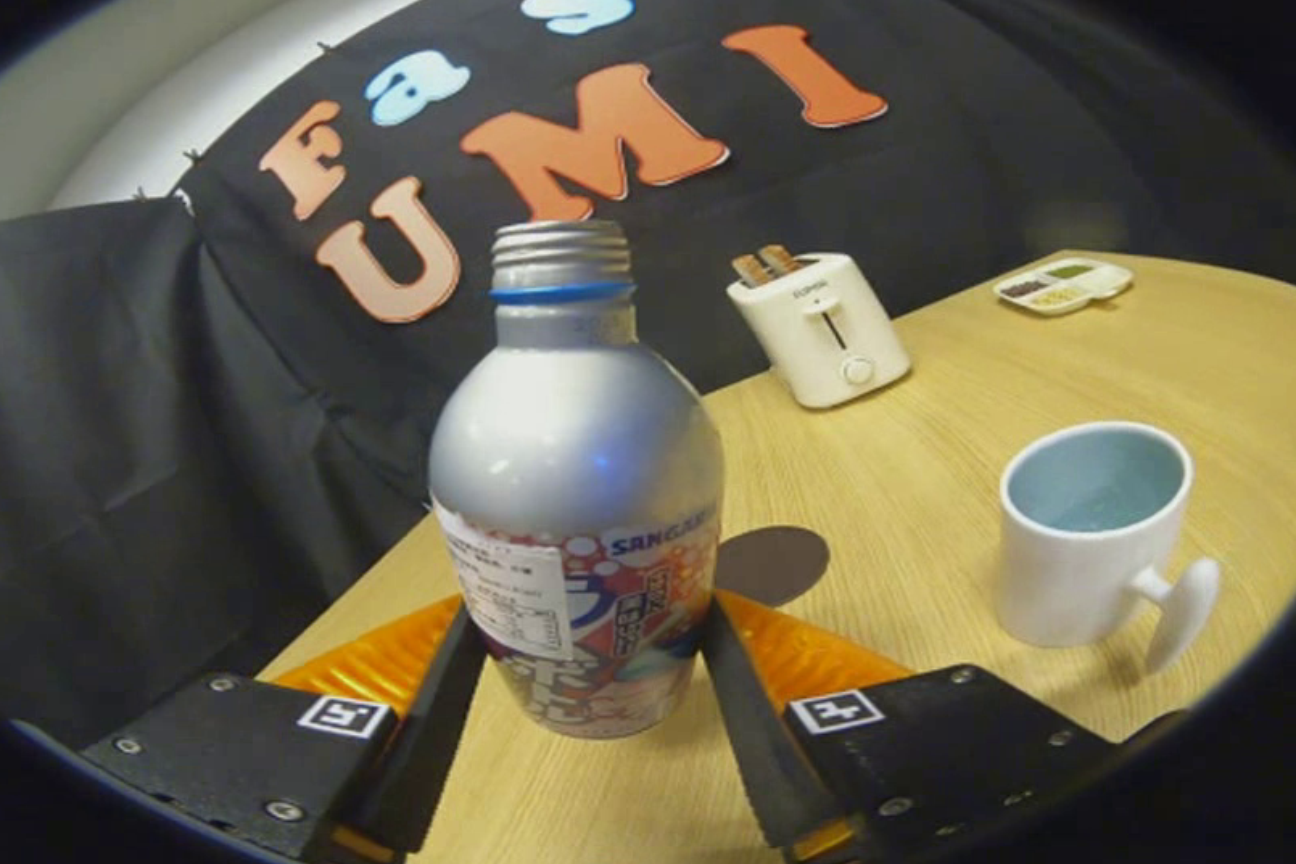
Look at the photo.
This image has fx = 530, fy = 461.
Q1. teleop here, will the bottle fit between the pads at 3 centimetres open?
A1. no

